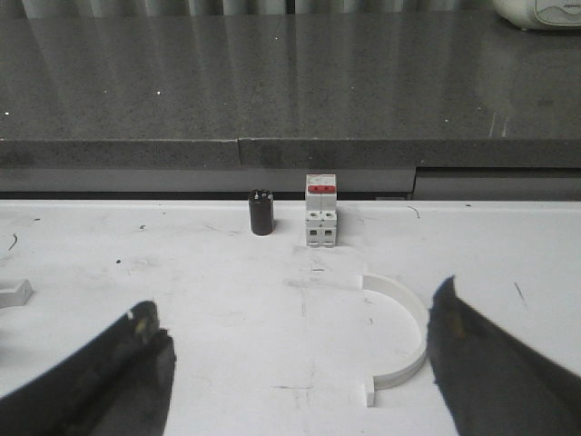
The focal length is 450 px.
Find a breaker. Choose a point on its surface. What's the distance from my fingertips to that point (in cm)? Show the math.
Where the fingertips would meet: pixel (299, 330), depth ≈ 11.7 cm
Breaker: pixel (321, 185), depth ≈ 50.9 cm
Ahead = object depth − fingertip depth = 50.9 − 11.7 = 39.2 cm
Right of the fingertips ≈ 3.6 cm
Down from the fingertips ≈ -5.7 cm
Total distance = √(ahead² + right² + down²) = √(39.2² + 3.6² + (-5.7)²) = 39.8 cm
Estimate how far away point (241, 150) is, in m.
0.565
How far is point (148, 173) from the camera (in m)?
0.604
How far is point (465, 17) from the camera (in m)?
0.976
